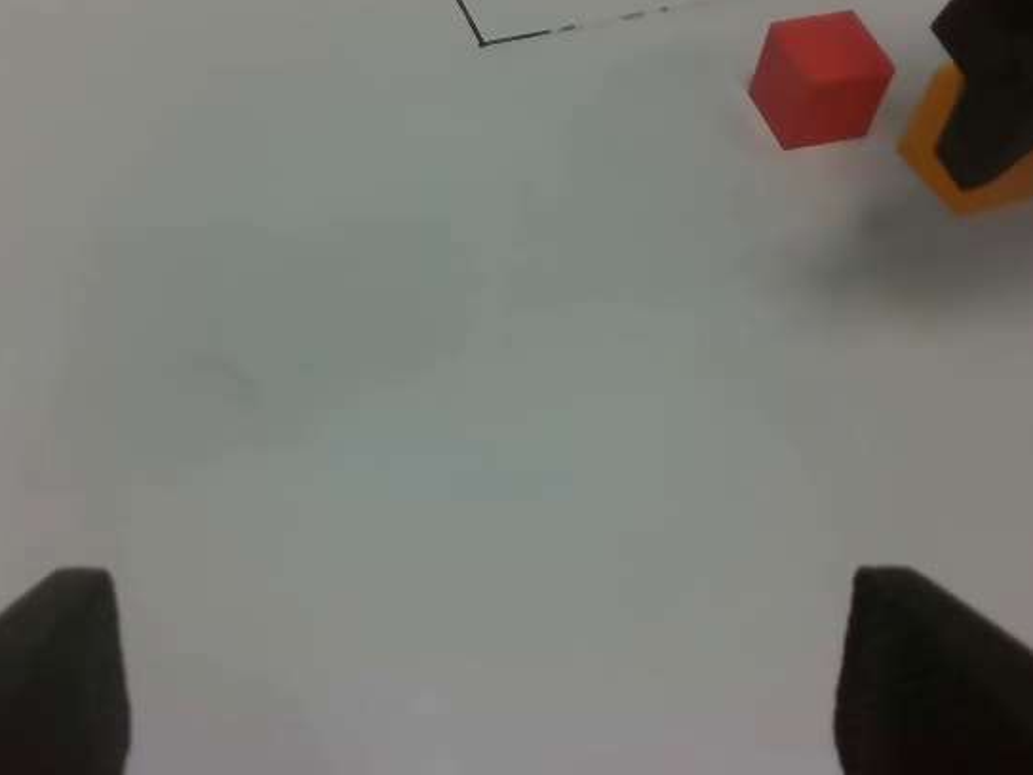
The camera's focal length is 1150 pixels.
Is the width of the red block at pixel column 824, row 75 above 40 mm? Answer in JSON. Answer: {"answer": true}
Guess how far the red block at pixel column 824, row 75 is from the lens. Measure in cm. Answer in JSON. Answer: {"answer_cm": 47.2}
